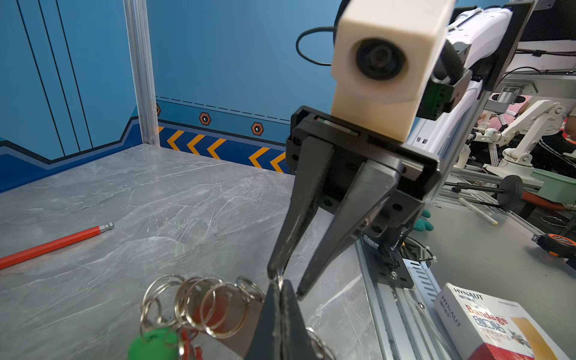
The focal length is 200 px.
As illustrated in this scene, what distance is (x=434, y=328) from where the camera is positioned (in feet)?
0.945

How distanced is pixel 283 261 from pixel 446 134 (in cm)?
33.6

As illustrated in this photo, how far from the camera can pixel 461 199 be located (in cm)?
68.3

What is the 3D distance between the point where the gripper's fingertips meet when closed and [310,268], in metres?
0.020

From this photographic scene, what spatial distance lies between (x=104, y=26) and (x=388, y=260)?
2.909 ft

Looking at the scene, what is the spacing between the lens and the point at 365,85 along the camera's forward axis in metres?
0.092

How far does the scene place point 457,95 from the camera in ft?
0.651

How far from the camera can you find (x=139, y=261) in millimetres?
309

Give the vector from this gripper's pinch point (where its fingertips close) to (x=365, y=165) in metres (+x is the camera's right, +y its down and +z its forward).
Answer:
(0.052, -0.057, 0.027)

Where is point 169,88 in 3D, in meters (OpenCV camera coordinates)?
(-0.388, -0.285, 0.708)

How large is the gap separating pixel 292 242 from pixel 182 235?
0.320 m

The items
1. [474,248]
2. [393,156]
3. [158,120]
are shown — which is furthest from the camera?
[158,120]

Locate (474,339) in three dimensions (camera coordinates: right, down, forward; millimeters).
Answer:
(233, 184, 243)

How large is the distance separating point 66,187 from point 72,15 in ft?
1.275

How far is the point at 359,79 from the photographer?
92mm

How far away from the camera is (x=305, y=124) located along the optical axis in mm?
142

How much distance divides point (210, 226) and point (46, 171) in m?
0.449

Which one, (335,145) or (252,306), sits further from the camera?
(335,145)

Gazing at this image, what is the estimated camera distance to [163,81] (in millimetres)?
702

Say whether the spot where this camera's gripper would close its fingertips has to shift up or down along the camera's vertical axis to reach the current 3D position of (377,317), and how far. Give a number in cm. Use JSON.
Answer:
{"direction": "down", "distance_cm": 14.0}

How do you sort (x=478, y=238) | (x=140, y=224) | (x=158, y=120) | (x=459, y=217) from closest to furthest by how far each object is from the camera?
1. (x=140, y=224)
2. (x=478, y=238)
3. (x=459, y=217)
4. (x=158, y=120)

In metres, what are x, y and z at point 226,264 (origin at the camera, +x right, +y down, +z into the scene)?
(-0.087, 0.134, 0.328)

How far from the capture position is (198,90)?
2.274ft

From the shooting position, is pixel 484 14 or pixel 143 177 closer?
pixel 484 14

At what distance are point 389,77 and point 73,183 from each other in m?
0.638

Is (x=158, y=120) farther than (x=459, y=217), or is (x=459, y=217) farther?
(x=158, y=120)

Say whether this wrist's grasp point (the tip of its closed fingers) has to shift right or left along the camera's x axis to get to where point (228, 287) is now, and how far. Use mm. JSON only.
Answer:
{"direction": "left", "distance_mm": 26}
